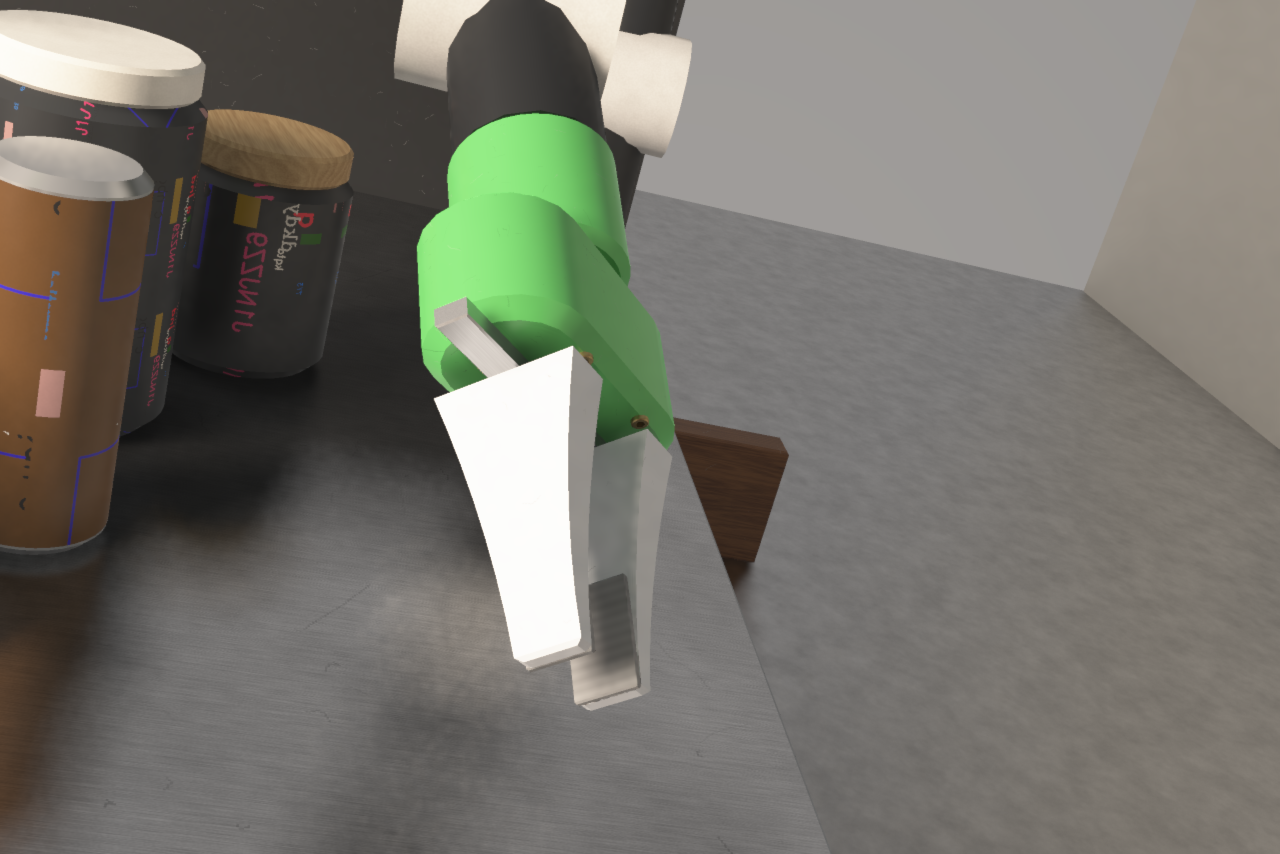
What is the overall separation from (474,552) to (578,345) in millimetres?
236

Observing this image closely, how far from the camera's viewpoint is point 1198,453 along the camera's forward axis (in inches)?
156.33

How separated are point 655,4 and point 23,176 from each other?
0.37 metres

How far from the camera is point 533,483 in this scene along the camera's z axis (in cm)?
35.4

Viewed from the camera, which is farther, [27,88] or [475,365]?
[27,88]

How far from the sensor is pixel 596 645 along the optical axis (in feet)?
1.21

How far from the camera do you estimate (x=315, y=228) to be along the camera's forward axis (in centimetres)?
67.0

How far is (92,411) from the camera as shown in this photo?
1.623 ft

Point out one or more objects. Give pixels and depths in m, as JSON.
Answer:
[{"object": "jar", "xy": [263, 245], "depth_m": 0.661}]

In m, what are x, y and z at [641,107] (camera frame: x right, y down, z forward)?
(0.001, -0.157, 0.731)

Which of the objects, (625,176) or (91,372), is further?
(625,176)

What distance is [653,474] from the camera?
0.40 meters

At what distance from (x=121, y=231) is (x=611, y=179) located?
16.4cm

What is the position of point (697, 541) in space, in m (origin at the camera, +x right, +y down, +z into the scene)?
(0.025, 0.050, 0.655)

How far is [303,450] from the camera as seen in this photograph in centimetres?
63.7

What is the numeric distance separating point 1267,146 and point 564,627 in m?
4.71

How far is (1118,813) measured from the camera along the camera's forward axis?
2.19 m

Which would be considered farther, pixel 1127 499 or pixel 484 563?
pixel 1127 499
